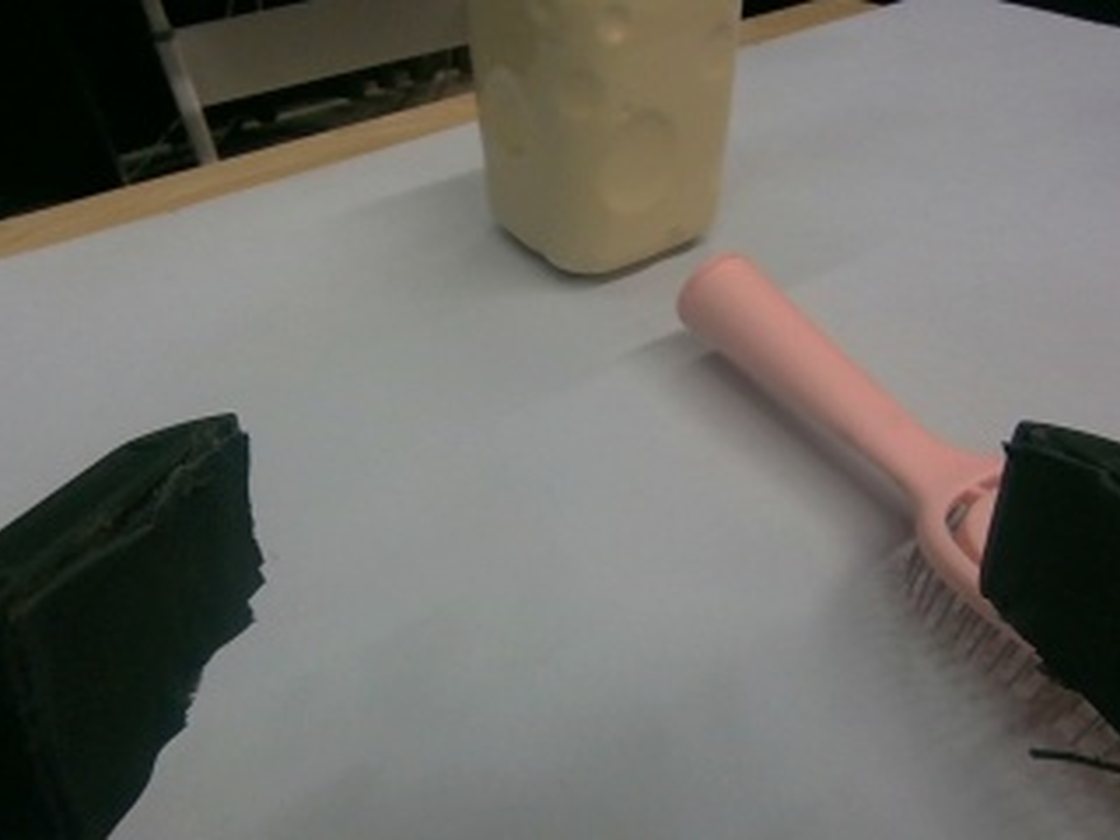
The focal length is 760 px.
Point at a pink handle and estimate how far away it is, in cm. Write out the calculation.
Position in the image: (740, 313)
Edges: (697, 277), (954, 488)
Size in pixels = √((954 − 697)² + (488 − 277)²) = 333 px
Physical size ≈ 10.2 cm
Distance from the camera = focal length × physical size / size in pixels = 760 × 10.2 / 333 = 23.3 cm
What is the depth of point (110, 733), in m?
0.06
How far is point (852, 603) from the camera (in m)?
0.20
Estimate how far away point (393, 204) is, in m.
0.38
